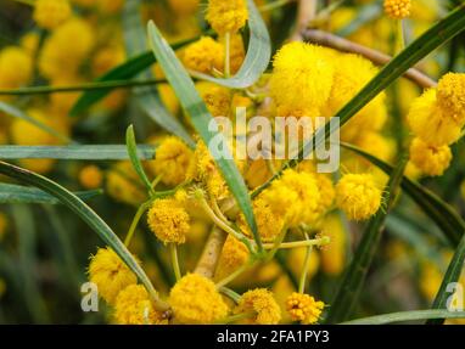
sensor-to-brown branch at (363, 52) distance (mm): 246
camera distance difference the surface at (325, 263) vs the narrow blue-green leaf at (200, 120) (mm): 147
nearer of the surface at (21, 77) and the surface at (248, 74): surface at (248, 74)
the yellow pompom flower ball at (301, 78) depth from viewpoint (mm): 205
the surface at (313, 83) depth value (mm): 206
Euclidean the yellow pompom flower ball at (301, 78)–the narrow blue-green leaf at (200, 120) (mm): 24
